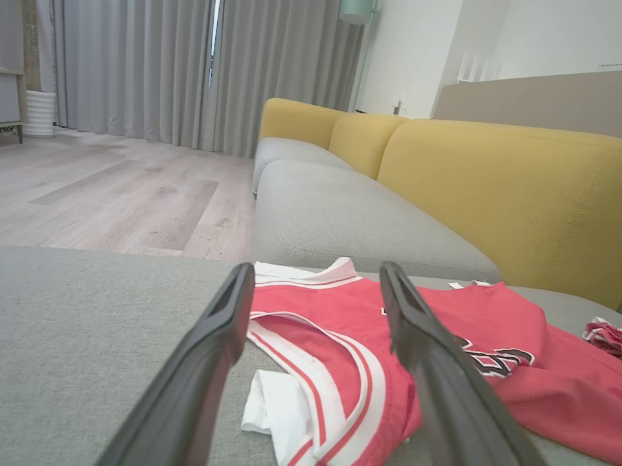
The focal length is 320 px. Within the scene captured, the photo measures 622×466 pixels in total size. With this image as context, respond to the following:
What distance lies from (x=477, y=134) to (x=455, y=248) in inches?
19.50

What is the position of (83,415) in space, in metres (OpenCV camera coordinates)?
(-0.142, 0.113, 0.187)

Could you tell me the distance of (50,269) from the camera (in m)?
0.328

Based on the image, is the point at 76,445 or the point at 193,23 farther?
the point at 193,23

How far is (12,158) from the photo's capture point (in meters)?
1.911

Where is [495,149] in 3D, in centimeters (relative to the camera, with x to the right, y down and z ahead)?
(53.6, -24.4, 91.4)

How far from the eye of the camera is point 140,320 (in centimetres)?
27.7

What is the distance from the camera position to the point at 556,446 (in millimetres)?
223

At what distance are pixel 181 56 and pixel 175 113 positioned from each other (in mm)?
543

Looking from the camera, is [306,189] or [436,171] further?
[436,171]

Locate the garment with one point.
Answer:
(483,363)

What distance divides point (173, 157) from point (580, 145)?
2.826m

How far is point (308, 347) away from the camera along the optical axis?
0.265m

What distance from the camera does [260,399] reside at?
21.7 cm

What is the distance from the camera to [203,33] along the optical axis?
3.128 m

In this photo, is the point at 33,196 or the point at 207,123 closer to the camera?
the point at 33,196

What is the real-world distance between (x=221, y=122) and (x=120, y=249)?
8.609 feet

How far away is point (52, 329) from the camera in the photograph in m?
0.248
